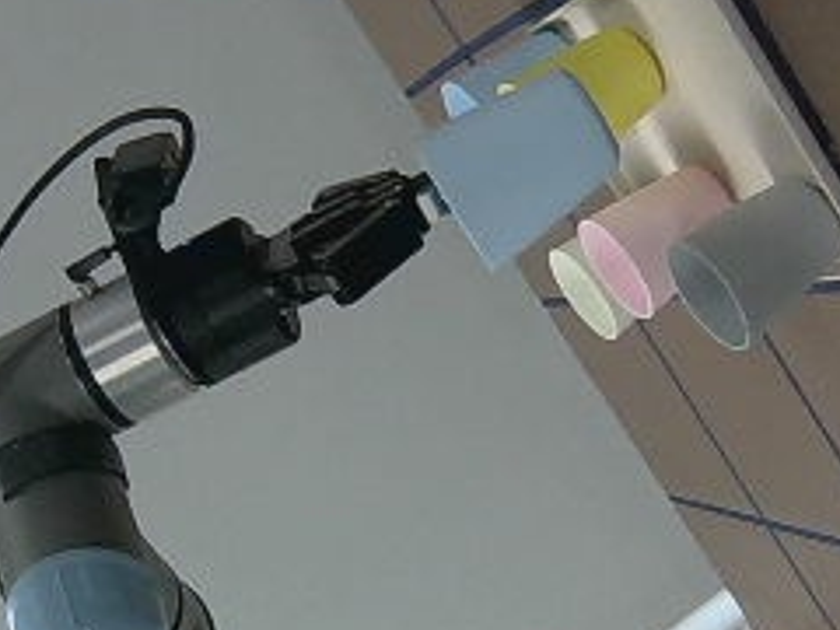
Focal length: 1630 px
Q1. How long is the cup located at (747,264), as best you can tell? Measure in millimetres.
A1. 102

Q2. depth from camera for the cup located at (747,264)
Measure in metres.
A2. 0.910

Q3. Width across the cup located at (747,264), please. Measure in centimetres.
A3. 6.5

